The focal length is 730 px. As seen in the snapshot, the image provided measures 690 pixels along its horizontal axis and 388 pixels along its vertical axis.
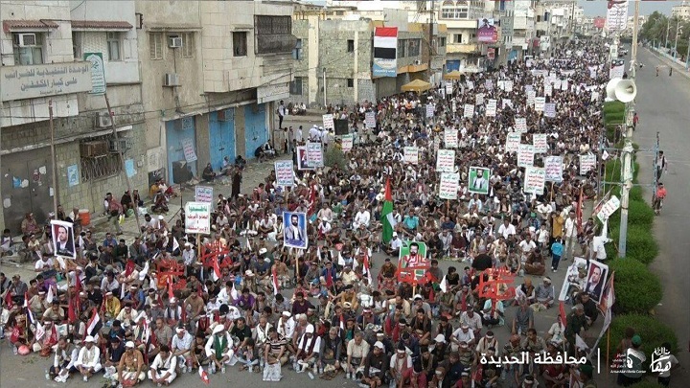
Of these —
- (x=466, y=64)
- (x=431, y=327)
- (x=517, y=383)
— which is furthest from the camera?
(x=466, y=64)

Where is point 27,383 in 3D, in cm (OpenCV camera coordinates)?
(-518, 309, 1183)

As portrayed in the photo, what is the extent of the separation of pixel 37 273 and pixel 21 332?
11.9 feet

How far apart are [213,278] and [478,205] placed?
8765 millimetres

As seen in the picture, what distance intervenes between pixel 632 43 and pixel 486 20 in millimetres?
57613

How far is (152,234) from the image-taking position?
17875 mm

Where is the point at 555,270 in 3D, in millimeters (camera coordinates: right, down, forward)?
(5118, 1865, 17656)

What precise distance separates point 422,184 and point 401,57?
30832 millimetres

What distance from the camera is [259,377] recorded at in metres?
12.2

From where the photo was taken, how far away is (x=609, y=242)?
58.1 ft

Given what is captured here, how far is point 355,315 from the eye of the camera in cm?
1323

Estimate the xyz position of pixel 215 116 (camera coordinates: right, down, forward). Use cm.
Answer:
(-524, -313, 2928)

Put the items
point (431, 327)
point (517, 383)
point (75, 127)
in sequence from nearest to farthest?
point (517, 383) → point (431, 327) → point (75, 127)

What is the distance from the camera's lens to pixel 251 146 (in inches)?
1288

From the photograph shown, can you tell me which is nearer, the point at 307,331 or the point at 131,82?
the point at 307,331

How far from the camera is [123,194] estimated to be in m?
23.6

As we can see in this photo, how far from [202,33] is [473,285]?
16.9m

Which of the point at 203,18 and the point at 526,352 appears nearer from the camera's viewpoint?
the point at 526,352

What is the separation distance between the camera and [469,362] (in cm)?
1187

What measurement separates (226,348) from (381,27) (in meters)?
37.9

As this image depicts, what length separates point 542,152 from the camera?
28.3 m

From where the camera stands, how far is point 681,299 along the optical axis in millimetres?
16172
